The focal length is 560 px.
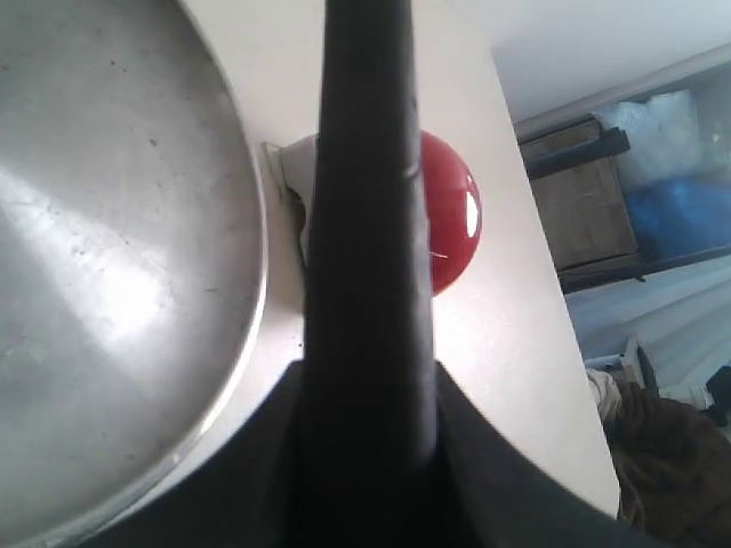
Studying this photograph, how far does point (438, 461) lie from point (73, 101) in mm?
160

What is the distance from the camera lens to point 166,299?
184 mm

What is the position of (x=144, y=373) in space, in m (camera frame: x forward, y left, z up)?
(0.168, 0.065, -0.037)

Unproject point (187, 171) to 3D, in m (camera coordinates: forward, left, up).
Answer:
(0.208, 0.065, 0.028)

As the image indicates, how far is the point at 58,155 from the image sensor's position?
167mm

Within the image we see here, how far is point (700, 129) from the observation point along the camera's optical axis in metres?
3.699

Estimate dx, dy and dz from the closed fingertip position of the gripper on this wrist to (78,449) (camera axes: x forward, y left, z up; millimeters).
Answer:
(23, 73, -19)

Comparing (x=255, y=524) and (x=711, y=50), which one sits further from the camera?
(x=711, y=50)

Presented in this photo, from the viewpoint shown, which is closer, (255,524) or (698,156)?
(255,524)

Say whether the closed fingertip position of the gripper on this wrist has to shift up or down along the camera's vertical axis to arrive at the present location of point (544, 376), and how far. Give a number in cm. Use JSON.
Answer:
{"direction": "down", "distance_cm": 11.1}

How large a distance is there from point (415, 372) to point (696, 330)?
224.7cm

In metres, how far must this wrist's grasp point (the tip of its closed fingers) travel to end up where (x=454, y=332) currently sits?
0.306

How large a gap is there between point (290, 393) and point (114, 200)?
11.6cm

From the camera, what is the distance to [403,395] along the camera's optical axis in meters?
0.077

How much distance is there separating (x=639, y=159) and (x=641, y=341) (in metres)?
2.269

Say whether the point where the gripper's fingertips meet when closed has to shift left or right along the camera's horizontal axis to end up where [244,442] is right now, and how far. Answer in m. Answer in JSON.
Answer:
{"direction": "left", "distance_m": 0.018}

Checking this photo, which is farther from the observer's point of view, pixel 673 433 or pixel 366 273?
pixel 673 433

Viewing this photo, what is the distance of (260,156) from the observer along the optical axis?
0.261 m

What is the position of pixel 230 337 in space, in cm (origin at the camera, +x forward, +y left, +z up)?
(19.1, 4.5, -3.0)

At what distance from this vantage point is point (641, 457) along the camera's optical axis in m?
1.177

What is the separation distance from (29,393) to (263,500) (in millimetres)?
102

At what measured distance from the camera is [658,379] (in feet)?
6.051

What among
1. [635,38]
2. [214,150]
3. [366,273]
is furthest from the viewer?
[635,38]

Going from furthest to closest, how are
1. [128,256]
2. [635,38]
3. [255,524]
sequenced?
[635,38], [128,256], [255,524]

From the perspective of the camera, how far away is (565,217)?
13.753 ft

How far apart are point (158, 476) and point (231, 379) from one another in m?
0.038

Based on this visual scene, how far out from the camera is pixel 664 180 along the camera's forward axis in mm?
3750
